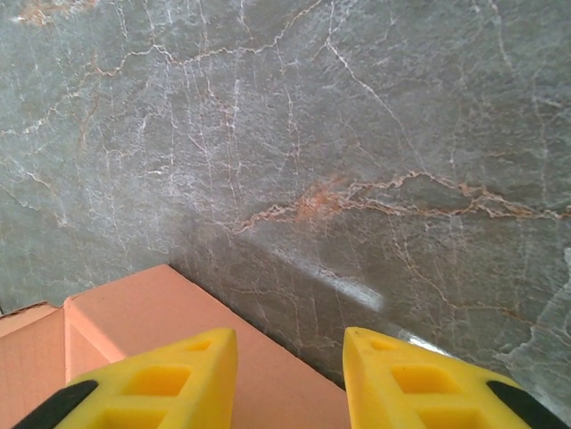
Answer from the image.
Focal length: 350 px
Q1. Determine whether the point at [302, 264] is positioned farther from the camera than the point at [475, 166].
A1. Yes

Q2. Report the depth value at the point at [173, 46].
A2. 121 mm

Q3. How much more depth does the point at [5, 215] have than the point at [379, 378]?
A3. 164 mm

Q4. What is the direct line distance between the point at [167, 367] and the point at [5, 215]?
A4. 228 mm

